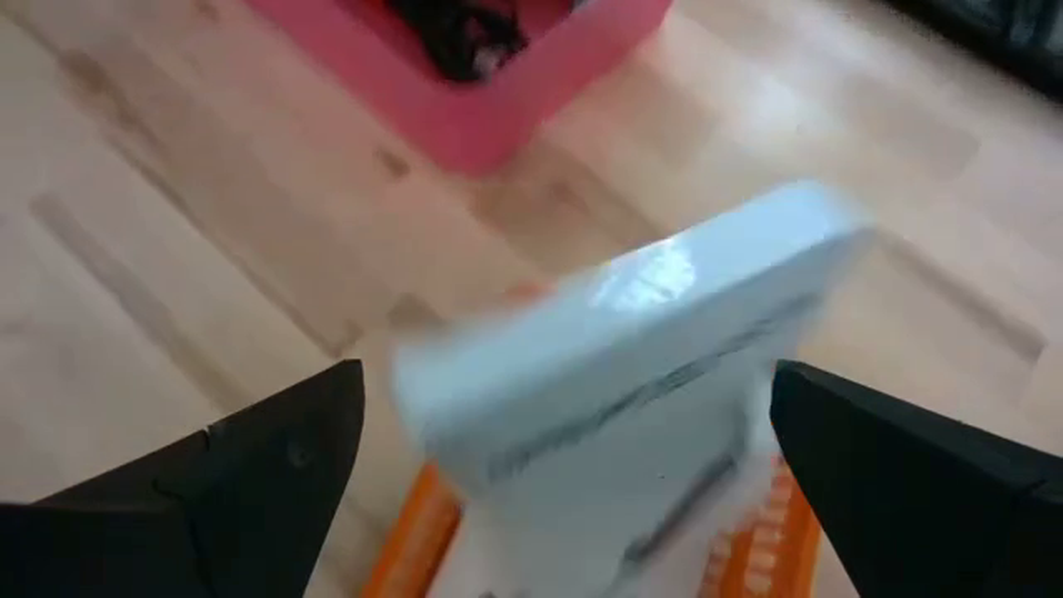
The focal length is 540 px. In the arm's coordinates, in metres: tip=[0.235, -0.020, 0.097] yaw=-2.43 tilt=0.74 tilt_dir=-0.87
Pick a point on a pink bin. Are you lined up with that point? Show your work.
Pink bin: pixel (470, 123)
Where the gripper would land, going straight down: (550, 454)
Error right in the picture ≈ -0.034 m
Error up in the picture ≈ 0.124 m
Picture right, in the arm's axes = (cos(yaw), sin(yaw)) = (cos(-2.43), sin(-2.43)) = (-0.757, -0.653)
Picture up, in the arm's axes = (-sin(yaw), cos(yaw)) = (0.653, -0.757)
Move = error right × picture right + error up × picture up = -0.034 × (-0.757, -0.653) + 0.124 × (0.653, -0.757) = (0.107, -0.072) m
Target = tip + move = (0.235, -0.020) + (0.107, -0.072) = (0.342, -0.092) m
Length of the move = √(0.107² + (-0.072)²) = 0.129 m
Lined up (within 0.02 m)? 0.129 ≥ 0.02, so no
